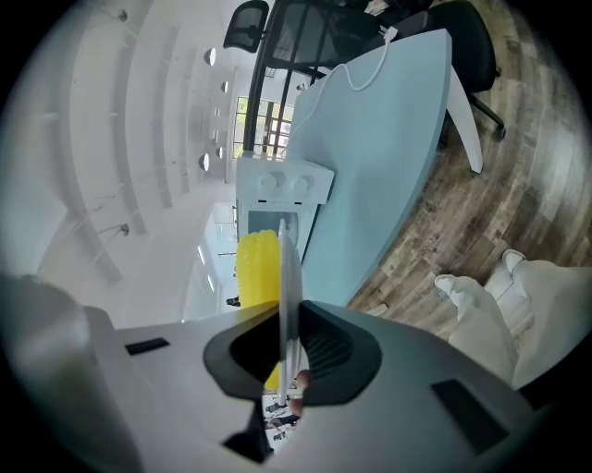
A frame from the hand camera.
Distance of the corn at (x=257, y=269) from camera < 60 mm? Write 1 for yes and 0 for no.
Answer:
0
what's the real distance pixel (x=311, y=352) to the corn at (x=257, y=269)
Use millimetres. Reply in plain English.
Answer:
The distance is about 77 mm.
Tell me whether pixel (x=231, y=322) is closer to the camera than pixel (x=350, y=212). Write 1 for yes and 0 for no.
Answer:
1
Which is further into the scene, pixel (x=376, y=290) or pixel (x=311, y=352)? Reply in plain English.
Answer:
The farther one is pixel (x=376, y=290).
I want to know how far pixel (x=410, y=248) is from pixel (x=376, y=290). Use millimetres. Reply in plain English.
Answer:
I get 460 mm.
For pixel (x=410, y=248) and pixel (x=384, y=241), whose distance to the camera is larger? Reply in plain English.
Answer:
Pixel (x=410, y=248), by depth.
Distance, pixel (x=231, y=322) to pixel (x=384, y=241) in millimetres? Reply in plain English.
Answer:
Roughly 258 mm.
